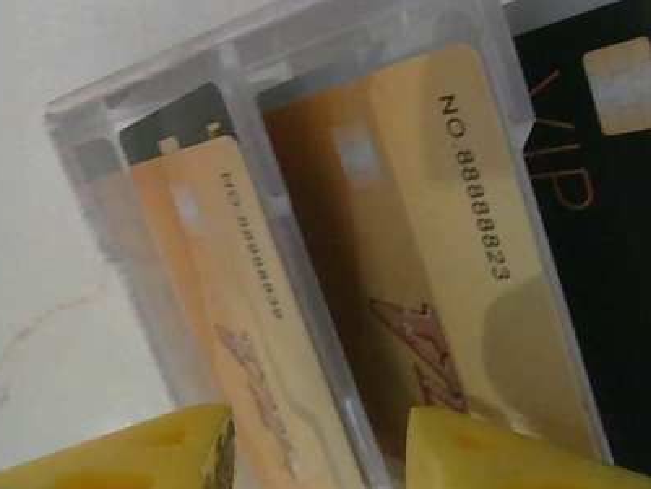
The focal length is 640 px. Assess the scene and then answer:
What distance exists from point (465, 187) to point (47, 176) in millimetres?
108

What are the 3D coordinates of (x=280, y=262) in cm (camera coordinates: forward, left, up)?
(9.5, 0.7, -0.3)

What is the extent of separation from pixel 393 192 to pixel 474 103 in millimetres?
19

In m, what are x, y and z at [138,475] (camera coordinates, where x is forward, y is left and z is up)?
(0.072, 0.021, -0.025)

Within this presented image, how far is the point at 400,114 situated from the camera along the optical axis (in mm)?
83

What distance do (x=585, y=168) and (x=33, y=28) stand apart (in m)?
0.12

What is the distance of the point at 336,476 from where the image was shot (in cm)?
10.7

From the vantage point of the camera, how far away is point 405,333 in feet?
0.32

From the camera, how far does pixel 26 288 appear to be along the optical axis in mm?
158

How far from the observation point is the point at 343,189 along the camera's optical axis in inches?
3.74

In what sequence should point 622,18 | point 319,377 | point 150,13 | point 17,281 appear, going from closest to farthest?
point 622,18
point 319,377
point 150,13
point 17,281

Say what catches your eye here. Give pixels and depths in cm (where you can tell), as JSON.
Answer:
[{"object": "credit cards", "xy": [445, 223], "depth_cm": 8.4}, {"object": "clear plastic case", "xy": [283, 31]}, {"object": "tan card", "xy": [202, 288]}]

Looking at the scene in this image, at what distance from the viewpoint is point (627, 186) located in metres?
0.08

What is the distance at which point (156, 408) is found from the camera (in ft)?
0.53

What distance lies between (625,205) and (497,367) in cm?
2.7

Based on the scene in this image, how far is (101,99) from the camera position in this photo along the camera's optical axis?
140 mm

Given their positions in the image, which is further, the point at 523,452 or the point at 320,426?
the point at 320,426

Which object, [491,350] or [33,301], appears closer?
[491,350]
